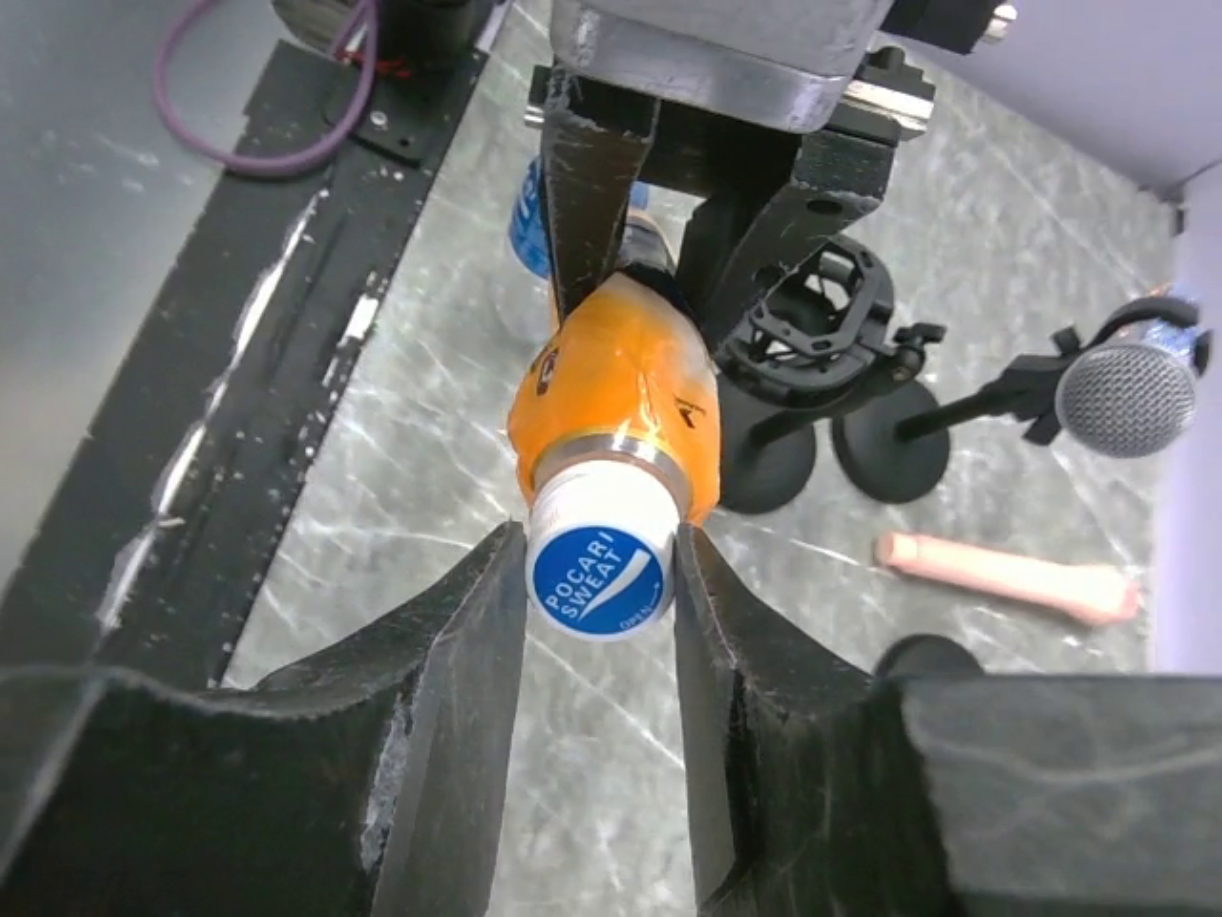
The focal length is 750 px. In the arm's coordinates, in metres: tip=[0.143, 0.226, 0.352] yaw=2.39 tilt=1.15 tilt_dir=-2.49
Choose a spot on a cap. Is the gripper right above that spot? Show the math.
Cap: at (604, 516)
Where the gripper would land: (598, 547)
Gap right in the image ≈ -0.002 m
Gap up in the image ≈ 0.004 m
Image right, in the arm's axes = (cos(yaw), sin(yaw)) = (cos(2.39), sin(2.39)) = (-0.731, 0.683)
Image up, in the arm's axes = (-sin(yaw), cos(yaw)) = (-0.683, -0.731)
Move = gap right × image right + gap up × image up = -0.002 × (-0.731, 0.683) + 0.004 × (-0.683, -0.731) = (-0.001, -0.004) m
New position = tip + move = (0.143, 0.226) + (-0.001, -0.004) = (0.142, 0.222) m
Distance to move = √((-0.001)² + (-0.004)²) = 0.004 m
Lined up (within 0.02 m)? 0.004 < 0.02, so yes
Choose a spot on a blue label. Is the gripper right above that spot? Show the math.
Blue label: at (596, 577)
Where the gripper would land: (598, 547)
Gap right in the image ≈ -0.001 m
Gap up in the image ≈ -0.006 m
Image right, in the arm's axes = (cos(yaw), sin(yaw)) = (cos(2.39), sin(2.39)) = (-0.731, 0.683)
Image up, in the arm's axes = (-sin(yaw), cos(yaw)) = (-0.683, -0.731)
Move = gap right × image right + gap up × image up = -0.001 × (-0.731, 0.683) + (-0.006) × (-0.683, -0.731) = (0.005, 0.004) m
New position = tip + move = (0.143, 0.226) + (0.005, 0.004) = (0.148, 0.230) m
Distance to move = √(0.005² + 0.004²) = 0.006 m
Lined up (within 0.02 m)? 0.006 < 0.02, so yes
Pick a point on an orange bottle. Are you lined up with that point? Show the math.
Orange bottle: at (613, 419)
Where the gripper would land: (598, 547)
Gap right in the image ≈ 0.005 m
Gap up in the image ≈ 0.028 m
Image right, in the arm's axes = (cos(yaw), sin(yaw)) = (cos(2.39), sin(2.39)) = (-0.731, 0.683)
Image up, in the arm's axes = (-sin(yaw), cos(yaw)) = (-0.683, -0.731)
Move = gap right × image right + gap up × image up = 0.005 × (-0.731, 0.683) + 0.028 × (-0.683, -0.731) = (-0.023, -0.017) m
New position = tip + move = (0.143, 0.226) + (-0.023, -0.017) = (0.120, 0.209) m
Distance to move = √((-0.023)² + (-0.017)²) = 0.029 m
Lined up (within 0.02 m)? 0.029 ≥ 0.02, so no
